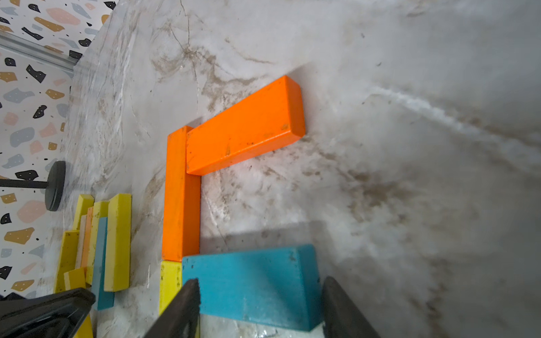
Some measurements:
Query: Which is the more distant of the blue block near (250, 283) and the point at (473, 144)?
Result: blue block near (250, 283)
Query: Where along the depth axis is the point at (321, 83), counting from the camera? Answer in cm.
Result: 11.3
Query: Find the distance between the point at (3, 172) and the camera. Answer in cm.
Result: 56.5
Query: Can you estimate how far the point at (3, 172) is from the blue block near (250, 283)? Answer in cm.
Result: 83.2
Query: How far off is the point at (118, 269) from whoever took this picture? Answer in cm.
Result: 22.1
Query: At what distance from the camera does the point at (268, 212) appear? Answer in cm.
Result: 12.5
